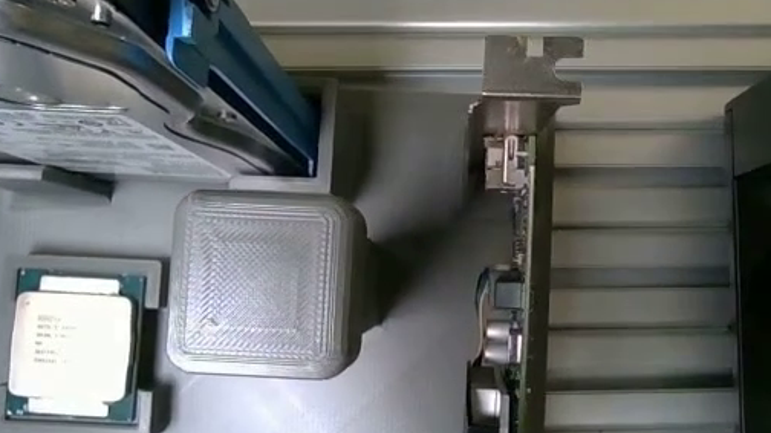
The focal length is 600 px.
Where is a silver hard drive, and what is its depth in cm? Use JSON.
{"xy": [75, 91], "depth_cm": 11.9}
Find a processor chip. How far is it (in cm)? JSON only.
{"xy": [72, 345], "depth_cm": 21.4}
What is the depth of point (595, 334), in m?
0.24
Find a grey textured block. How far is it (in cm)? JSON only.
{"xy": [266, 285], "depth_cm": 9.1}
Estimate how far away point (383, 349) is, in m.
0.23
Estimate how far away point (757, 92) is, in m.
0.21
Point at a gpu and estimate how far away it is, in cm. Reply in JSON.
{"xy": [522, 322], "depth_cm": 15.5}
